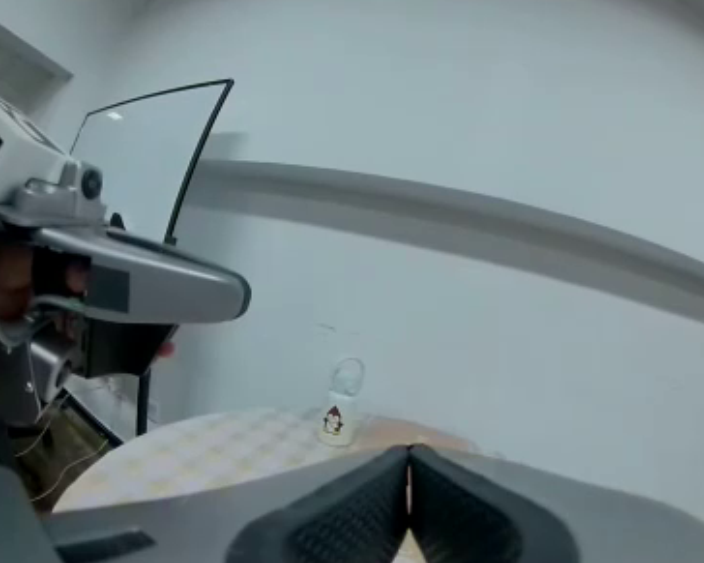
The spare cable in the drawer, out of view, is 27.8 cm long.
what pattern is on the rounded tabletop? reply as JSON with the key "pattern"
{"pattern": "checkered"}

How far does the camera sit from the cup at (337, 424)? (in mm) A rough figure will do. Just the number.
634

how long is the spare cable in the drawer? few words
27.8 cm

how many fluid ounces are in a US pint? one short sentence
A US pint is 16 US fluid ounces.

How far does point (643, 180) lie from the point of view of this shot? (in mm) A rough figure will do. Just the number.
595

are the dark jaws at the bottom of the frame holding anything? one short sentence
No, the jaws look closed with nothing between them.

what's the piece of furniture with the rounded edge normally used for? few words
putting things on

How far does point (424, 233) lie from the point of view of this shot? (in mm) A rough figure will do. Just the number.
939

